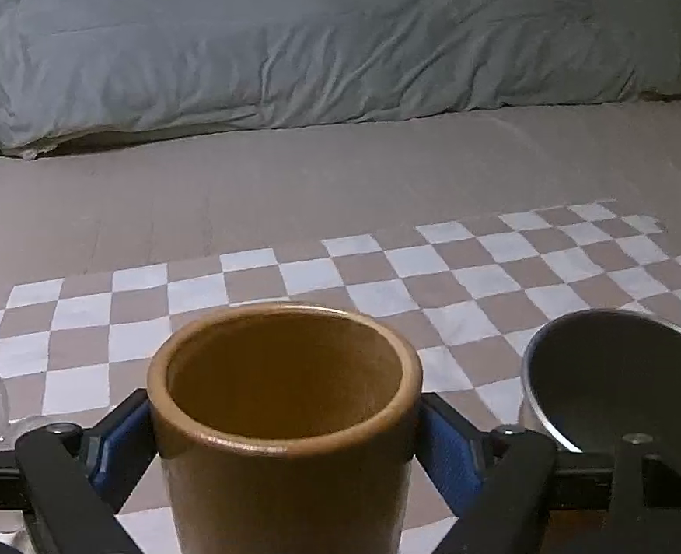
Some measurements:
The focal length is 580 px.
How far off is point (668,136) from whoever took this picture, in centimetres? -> 98.2cm.
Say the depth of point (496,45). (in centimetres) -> 109.2cm.
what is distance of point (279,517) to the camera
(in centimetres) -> 11.5cm.
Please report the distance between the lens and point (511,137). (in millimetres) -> 940mm.
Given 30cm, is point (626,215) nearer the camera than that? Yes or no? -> No.
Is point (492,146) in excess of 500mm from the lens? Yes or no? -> Yes.
